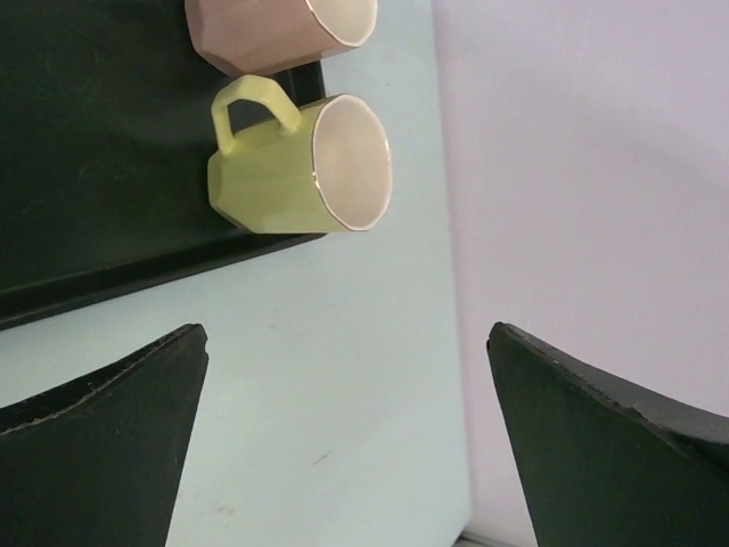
**Question:** Moving the tray at (37, 137) the least distance sideways to touch a side border, which border, left or right, would it touch?
**Answer:** left

**Question:** Which side should I shove the tray at (37, 137) from, right or left, so it slides out of the frame across the closer side edge?
**Answer:** right

